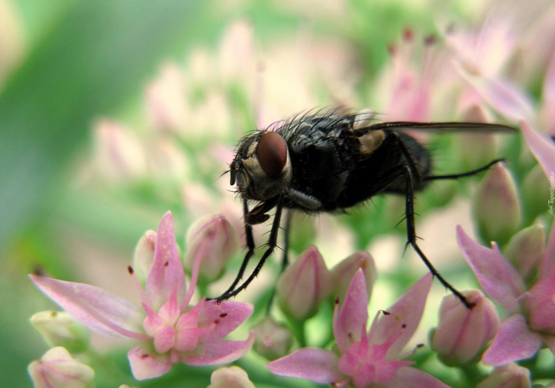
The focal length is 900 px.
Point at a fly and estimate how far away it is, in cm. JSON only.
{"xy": [334, 173], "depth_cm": 3.5}
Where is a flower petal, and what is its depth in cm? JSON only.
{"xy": [95, 307], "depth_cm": 3.2}
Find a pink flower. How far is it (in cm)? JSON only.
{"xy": [158, 314], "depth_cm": 3.3}
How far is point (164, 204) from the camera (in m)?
0.046
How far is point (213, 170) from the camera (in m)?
0.045
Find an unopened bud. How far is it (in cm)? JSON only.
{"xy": [497, 205], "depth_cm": 3.7}
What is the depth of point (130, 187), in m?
0.047
